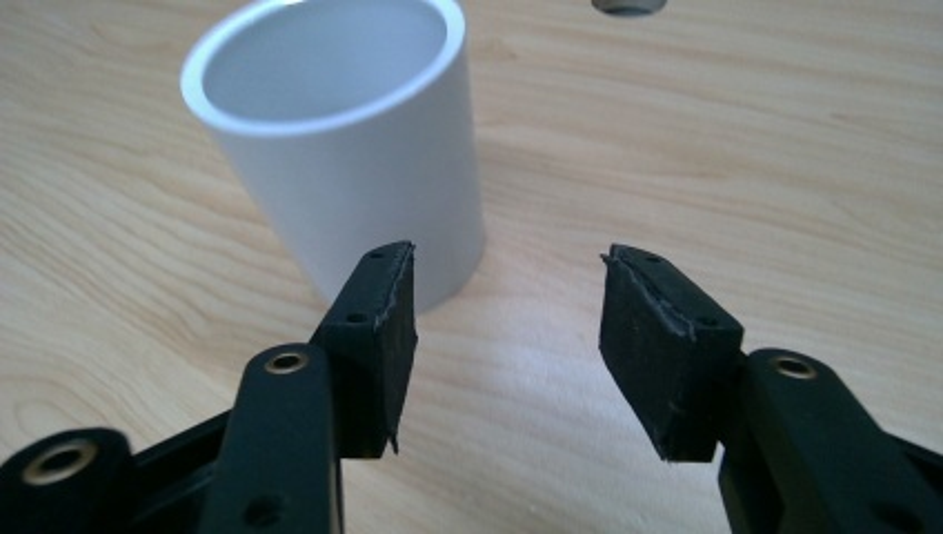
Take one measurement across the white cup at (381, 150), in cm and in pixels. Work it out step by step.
Actual span: about 7.2 cm
Edges: (233, 165), (472, 142)
Span in the image = sqrt((472 - 233)^2 + (165 - 142)^2) = 240 px
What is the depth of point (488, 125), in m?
0.260
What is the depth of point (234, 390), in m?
0.183
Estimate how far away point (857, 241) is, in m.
0.193
